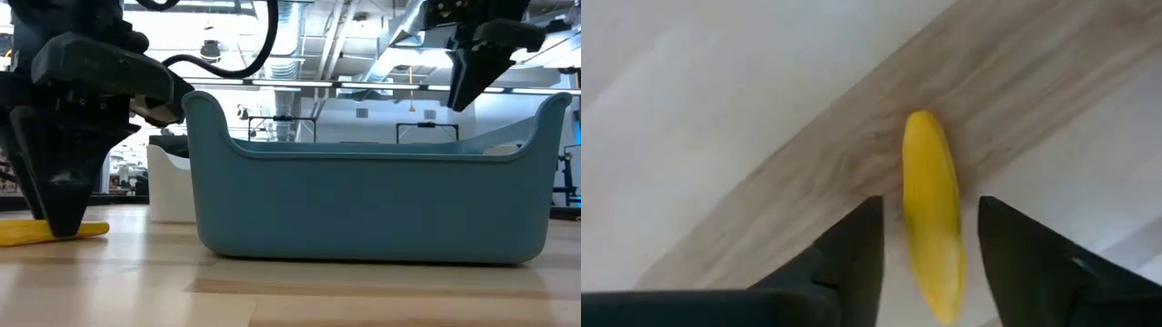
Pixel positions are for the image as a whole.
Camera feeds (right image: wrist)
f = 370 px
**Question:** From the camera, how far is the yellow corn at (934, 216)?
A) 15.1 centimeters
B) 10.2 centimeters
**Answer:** B

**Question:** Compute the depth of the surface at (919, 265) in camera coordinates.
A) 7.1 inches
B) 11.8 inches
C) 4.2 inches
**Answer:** C

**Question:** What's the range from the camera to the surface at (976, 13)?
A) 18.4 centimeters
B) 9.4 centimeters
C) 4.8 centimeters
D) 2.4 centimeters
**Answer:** B

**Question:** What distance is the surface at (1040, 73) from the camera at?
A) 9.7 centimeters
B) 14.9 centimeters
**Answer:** A

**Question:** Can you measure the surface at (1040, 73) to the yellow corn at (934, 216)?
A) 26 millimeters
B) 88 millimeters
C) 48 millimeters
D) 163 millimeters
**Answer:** C

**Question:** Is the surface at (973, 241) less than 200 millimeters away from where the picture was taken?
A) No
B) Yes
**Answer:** B

